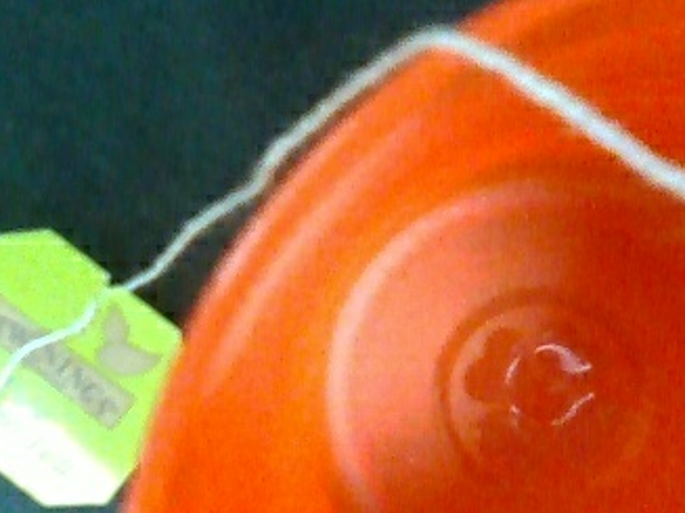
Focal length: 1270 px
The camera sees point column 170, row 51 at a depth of 5.7 in.
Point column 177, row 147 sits 5.8 in from the camera.
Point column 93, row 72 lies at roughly 5.7 in from the camera.
